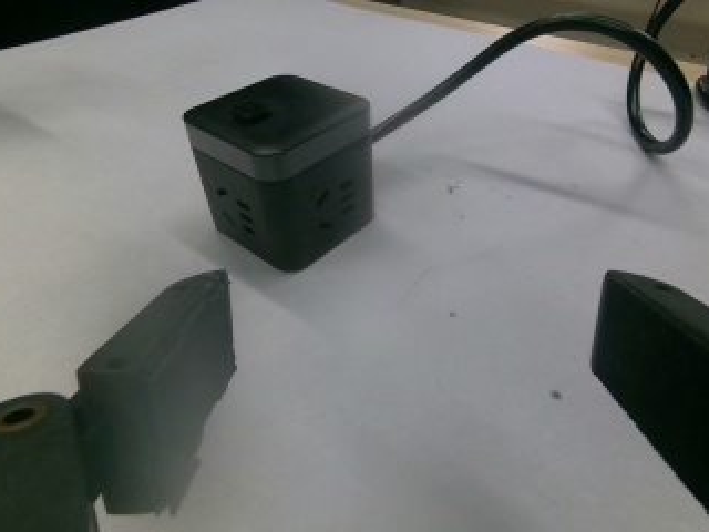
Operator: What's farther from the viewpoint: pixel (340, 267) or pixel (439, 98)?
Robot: Pixel (439, 98)
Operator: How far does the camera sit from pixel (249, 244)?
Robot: 212 millimetres
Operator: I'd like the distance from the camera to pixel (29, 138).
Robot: 318 millimetres
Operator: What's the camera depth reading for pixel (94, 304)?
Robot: 199 millimetres
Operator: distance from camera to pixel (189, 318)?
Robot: 79 millimetres
